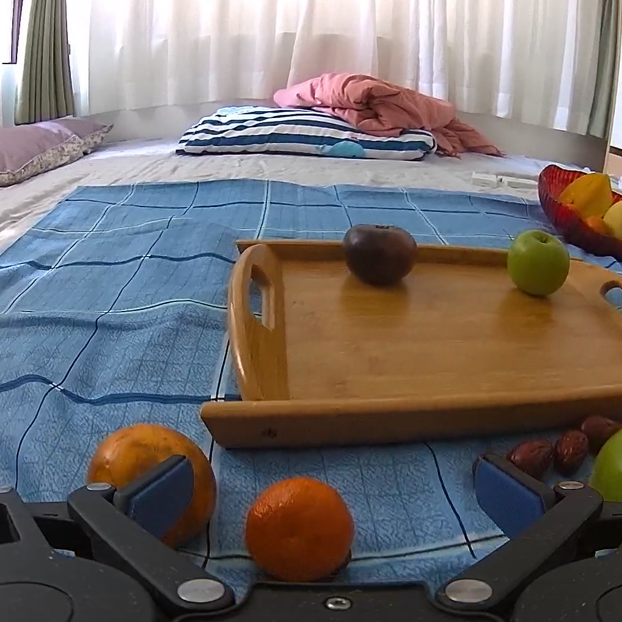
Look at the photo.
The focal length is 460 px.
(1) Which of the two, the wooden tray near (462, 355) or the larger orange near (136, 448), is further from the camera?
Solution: the wooden tray
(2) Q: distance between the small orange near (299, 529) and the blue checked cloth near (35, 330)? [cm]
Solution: 27.7 centimetres
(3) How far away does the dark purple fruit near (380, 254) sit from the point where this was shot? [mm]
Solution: 367 millimetres
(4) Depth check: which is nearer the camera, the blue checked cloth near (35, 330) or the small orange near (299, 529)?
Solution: the small orange
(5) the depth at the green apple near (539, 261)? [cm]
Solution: 37.2 centimetres
